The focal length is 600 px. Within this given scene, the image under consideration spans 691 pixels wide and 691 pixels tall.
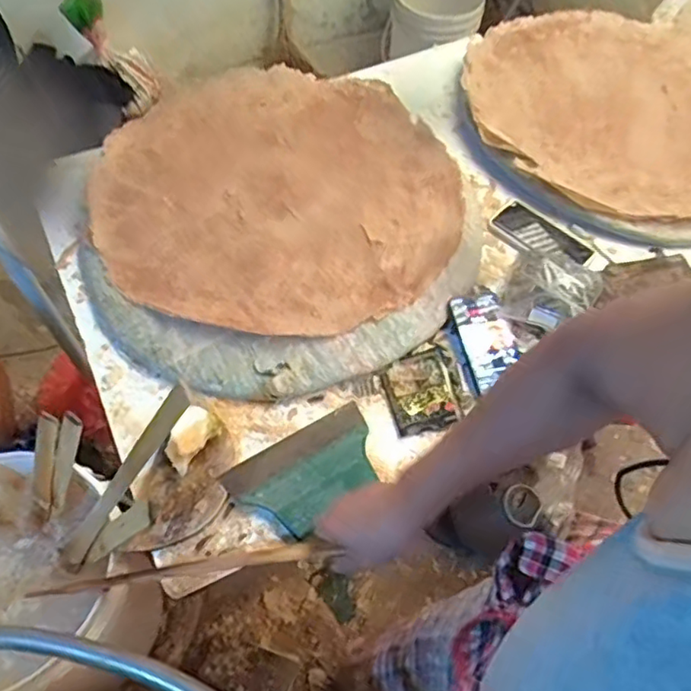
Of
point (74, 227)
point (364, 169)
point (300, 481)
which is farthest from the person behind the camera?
point (364, 169)

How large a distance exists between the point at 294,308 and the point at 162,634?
550 millimetres

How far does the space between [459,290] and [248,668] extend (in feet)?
2.280

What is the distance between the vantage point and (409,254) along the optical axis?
93.5 cm

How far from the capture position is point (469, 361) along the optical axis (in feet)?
2.779

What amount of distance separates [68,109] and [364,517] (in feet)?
5.848

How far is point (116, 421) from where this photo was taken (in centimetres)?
79.5

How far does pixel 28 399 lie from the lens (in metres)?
1.555

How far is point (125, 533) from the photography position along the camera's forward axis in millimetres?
688

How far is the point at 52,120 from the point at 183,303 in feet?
4.249

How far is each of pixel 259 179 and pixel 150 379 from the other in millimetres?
405

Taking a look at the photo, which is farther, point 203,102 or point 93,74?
point 93,74

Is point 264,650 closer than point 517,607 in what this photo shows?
No

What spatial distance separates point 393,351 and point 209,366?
252 mm

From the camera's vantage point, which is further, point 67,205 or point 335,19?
point 335,19

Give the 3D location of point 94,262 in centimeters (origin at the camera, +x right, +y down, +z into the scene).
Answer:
(-38.3, -12.7, 92.4)

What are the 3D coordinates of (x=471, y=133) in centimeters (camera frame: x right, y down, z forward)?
(22.4, -37.7, 107.7)

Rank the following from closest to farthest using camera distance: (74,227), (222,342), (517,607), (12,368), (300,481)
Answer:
(517,607) < (300,481) < (222,342) < (74,227) < (12,368)

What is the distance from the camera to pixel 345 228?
3.154ft

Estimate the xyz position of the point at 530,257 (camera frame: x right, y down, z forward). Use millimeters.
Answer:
(275, -131, 902)

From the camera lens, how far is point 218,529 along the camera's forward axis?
712mm

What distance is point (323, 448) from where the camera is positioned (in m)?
0.768

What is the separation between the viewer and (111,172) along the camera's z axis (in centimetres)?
100.5
